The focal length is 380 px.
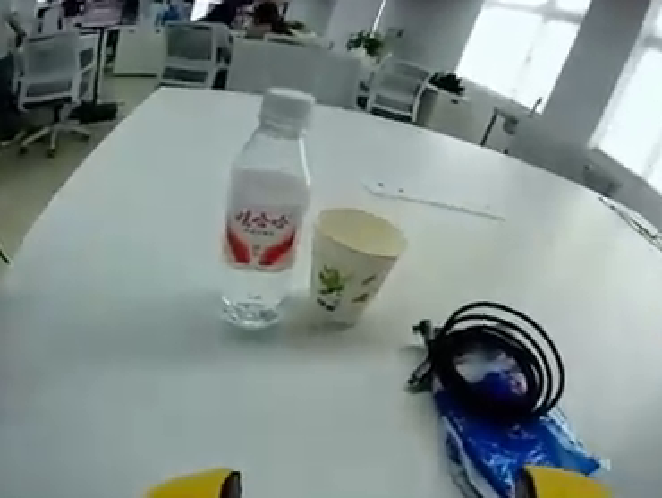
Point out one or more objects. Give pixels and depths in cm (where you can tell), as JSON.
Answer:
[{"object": "paper cup", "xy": [353, 266], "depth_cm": 27.6}, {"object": "coiled black cable", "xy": [498, 359]}, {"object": "blue packet", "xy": [507, 459], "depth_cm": 20.8}, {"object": "water bottle", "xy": [267, 210]}, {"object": "white counter", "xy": [154, 366], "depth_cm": 23.6}]

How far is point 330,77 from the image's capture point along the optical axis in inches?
46.23

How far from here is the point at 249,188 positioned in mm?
225

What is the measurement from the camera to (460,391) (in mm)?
244

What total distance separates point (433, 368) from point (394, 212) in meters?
0.308

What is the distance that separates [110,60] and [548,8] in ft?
17.708

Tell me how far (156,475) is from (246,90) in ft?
3.705

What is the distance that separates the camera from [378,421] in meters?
0.240

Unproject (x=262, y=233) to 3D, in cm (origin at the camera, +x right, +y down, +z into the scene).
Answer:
(-4.4, -1.0, 23.9)

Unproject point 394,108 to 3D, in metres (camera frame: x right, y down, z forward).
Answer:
(0.539, -1.295, 3.253)

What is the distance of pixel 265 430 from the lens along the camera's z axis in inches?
8.52

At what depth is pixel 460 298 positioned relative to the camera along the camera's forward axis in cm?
39.5

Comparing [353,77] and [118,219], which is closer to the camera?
[118,219]

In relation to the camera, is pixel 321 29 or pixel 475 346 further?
pixel 321 29

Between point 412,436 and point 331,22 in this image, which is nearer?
point 412,436

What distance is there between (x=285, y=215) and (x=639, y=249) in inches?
48.04

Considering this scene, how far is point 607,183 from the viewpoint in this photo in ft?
7.083

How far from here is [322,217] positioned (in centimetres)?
30.5
